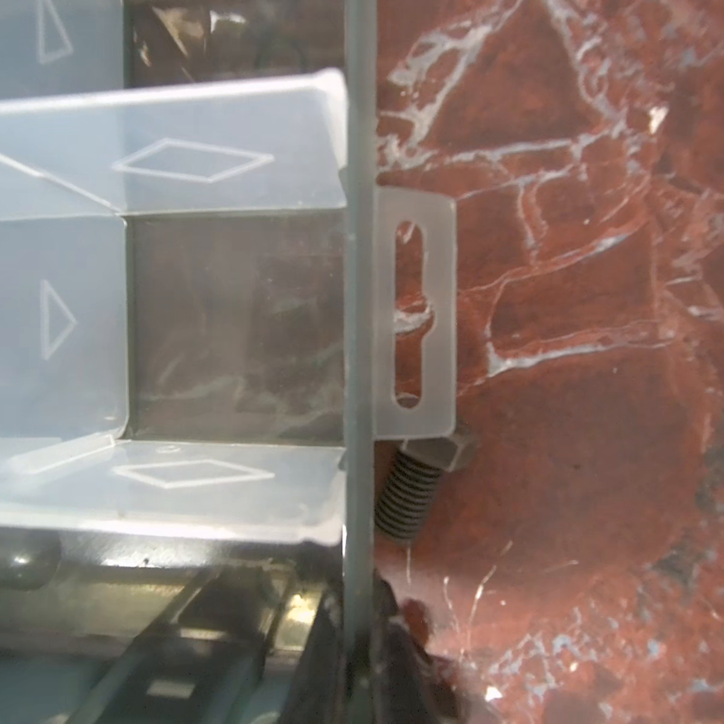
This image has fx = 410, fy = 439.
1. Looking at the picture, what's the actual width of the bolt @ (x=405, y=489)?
1.5cm
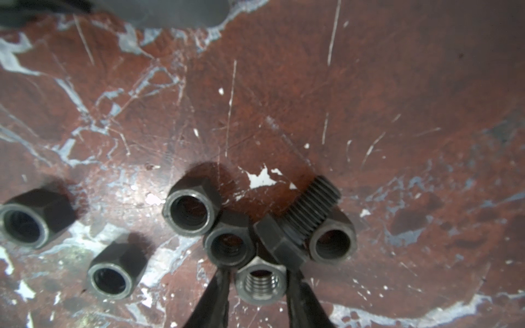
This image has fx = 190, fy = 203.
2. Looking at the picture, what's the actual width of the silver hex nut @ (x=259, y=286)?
2.4cm
